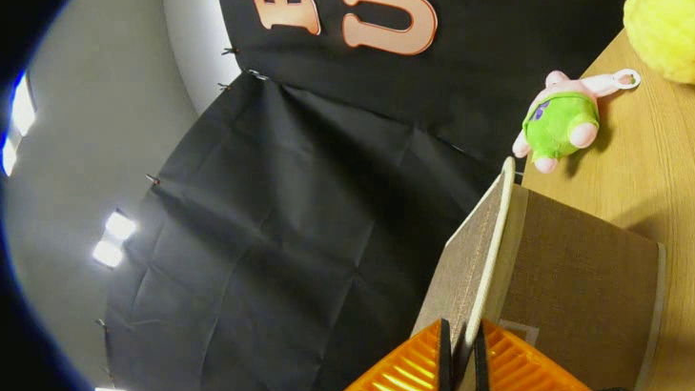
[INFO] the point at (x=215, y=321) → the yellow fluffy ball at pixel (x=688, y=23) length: 129.3 cm
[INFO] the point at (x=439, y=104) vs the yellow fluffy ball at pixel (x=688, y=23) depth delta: 90.8 cm
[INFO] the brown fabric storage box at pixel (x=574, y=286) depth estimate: 14.4 cm
